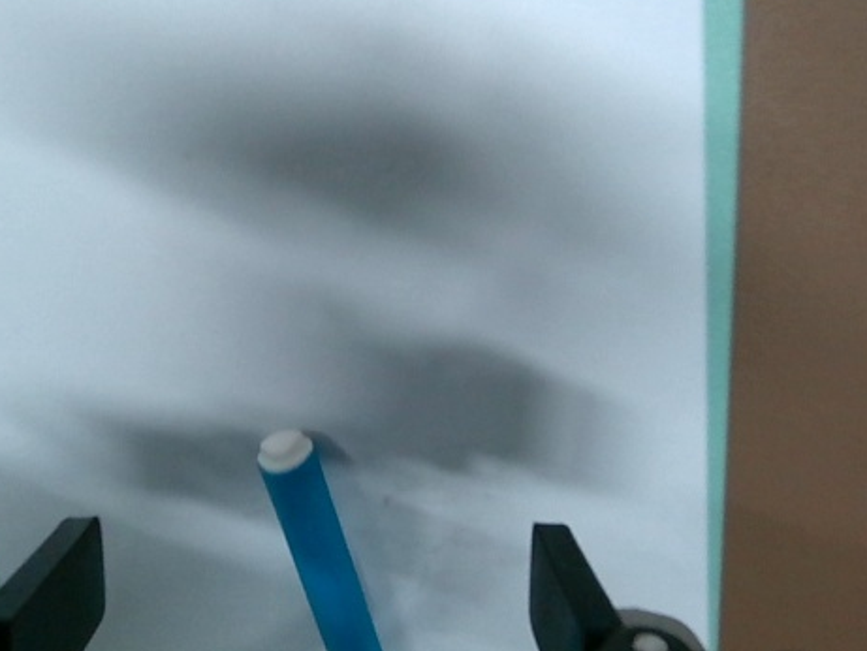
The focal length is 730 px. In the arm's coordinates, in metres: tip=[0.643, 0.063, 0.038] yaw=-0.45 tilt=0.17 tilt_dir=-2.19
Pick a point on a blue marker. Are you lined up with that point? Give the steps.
Blue marker: at (322, 572)
Where the gripper would land: (335, 450)
Offset right in the picture ≈ -0.004 m
Offset up in the picture ≈ -0.029 m
Picture right, in the arm's axes = (cos(yaw), sin(yaw)) = (cos(-0.45), sin(-0.45)) = (0.900, -0.435)
Picture up, in the arm's axes = (-sin(yaw), cos(yaw)) = (0.435, 0.900)
Move = offset right · picture right + offset up · picture up = -0.004 · (0.900, -0.435) + (-0.029) · (0.435, 0.900) = (-0.016, -0.024) m
Goal = tip + move = (0.643, 0.063) + (-0.016, -0.024) = (0.627, 0.039) m
Length of the move = √((-0.016)² + (-0.024)²) = 0.029 m
Lined up (within 0.02 m)? 0.029 ≥ 0.02, so no
